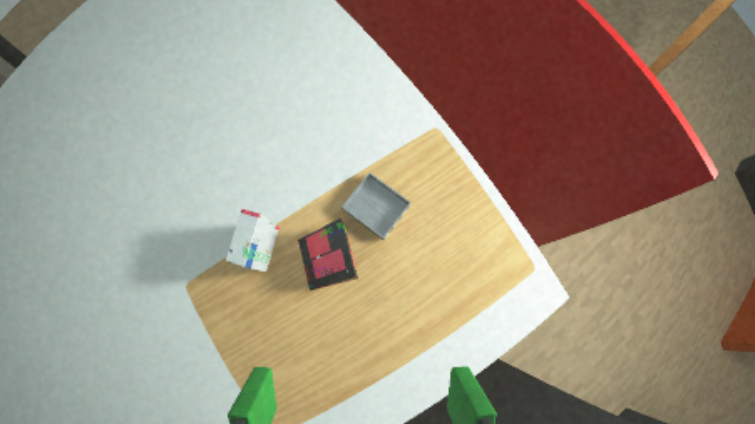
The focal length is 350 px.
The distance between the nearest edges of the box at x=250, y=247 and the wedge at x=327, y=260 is 2.8 cm.
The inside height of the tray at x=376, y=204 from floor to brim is 1.3 cm.
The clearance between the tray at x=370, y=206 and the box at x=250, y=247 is 8.4 cm.
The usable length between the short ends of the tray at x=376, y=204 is 6.2 cm.
